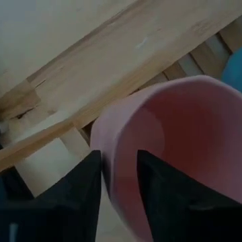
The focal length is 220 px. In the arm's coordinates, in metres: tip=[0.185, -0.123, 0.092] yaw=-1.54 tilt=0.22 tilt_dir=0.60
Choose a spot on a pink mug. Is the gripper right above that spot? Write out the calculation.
Pink mug: pixel (188, 148)
Going straight down, the gripper lands at: (121, 160)
Offset right in the picture ≈ 0.045 m
Offset up in the picture ≈ -0.006 m (measured parallel to the ground, though from here the point appears above the landing spot)
Picture right, in the arm's axes = (cos(yaw), sin(yaw)) = (cos(-1.54), sin(-1.54)) = (0.031, -1.000)
Picture up, in the arm's axes = (-sin(yaw), cos(yaw)) = (1.000, 0.031)
Move = offset right × picture right + offset up × picture up = 0.045 × (0.031, -1.000) + (-0.006) × (1.000, 0.031) = (-0.005, -0.045) m
Target = tip + move = (0.185, -0.123) + (-0.005, -0.045) = (0.180, -0.168) m
Length of the move = √((-0.005)² + (-0.045)²) = 0.045 m
Lined up (within 0.02 m)? 0.045 ≥ 0.02, so no
